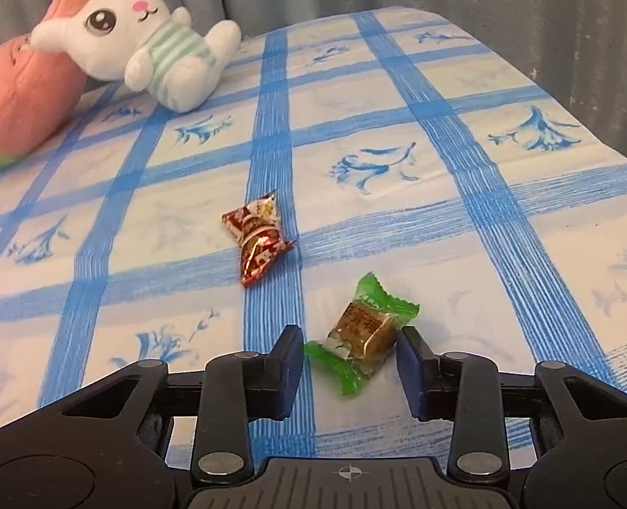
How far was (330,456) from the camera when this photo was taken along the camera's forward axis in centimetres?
14.7

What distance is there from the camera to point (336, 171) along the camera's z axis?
263mm

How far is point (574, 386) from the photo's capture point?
0.247ft

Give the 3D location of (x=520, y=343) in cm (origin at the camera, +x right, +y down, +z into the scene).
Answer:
(8.1, 3.6, 15.9)

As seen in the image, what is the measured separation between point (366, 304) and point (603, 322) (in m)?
0.101

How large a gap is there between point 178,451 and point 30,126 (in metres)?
0.408

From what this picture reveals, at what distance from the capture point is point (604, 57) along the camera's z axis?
0.676 metres

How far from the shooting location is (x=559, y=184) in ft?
0.705

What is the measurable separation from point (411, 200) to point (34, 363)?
228mm

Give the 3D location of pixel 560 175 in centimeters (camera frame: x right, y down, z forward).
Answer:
(13.9, -4.3, 21.9)

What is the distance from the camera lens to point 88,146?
0.391 m

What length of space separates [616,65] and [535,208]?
765 mm

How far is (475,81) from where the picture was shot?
0.316 metres

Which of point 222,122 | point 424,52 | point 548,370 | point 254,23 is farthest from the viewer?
point 254,23

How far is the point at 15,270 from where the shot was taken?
269mm

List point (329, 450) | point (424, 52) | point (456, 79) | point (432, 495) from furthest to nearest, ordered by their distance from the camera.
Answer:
point (424, 52), point (456, 79), point (329, 450), point (432, 495)

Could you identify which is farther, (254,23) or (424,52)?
(254,23)

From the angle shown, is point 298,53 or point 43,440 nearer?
point 43,440

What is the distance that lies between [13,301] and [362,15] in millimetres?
518

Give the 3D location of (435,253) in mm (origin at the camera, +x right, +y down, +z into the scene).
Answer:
(57, 0, 203)

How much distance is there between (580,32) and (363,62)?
23.23 inches

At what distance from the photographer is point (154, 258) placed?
24.3 centimetres

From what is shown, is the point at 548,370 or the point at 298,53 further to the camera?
the point at 298,53
